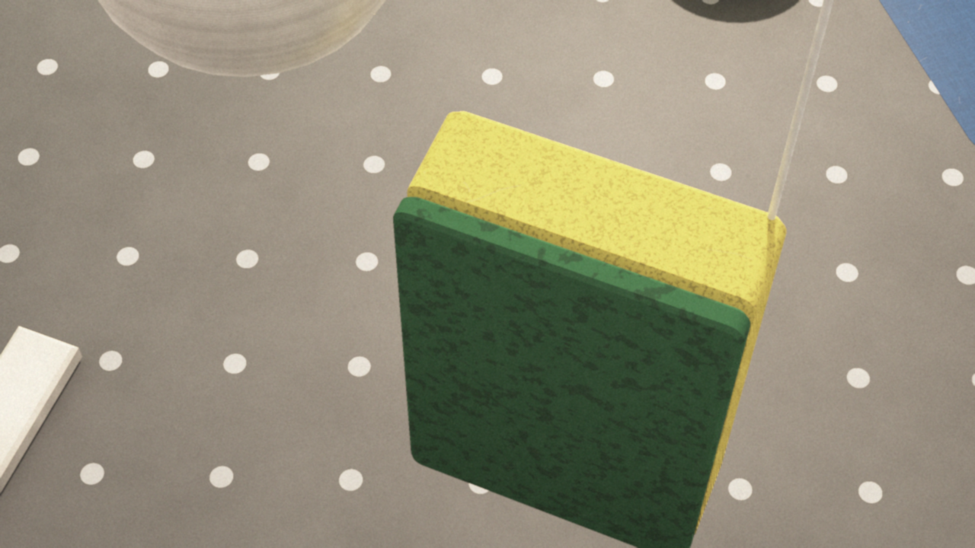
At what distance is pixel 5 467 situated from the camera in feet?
2.331

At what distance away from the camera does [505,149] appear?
1.132 feet

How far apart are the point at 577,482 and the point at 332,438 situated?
339 millimetres

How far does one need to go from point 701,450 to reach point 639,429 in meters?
0.014

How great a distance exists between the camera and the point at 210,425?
733 millimetres

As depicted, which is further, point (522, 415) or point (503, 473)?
point (503, 473)

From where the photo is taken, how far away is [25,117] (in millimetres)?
822

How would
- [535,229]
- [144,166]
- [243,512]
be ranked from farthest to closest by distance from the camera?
[144,166]
[243,512]
[535,229]

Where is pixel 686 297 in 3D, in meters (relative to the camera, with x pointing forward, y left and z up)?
(0.326, -0.039, -0.004)

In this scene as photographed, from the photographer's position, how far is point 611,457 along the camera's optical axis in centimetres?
38.6

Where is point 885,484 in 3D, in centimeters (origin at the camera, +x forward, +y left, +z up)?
(71.9, -17.0, -9.0)

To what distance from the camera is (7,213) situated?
792 millimetres

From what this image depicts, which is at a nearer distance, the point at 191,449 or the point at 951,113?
the point at 191,449

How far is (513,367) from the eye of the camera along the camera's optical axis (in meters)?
0.370

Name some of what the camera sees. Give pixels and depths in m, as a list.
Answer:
- sponge (576, 328): 0.345 m

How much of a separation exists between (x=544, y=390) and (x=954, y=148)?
498mm

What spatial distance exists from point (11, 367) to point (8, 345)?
11mm

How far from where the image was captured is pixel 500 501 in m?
0.715
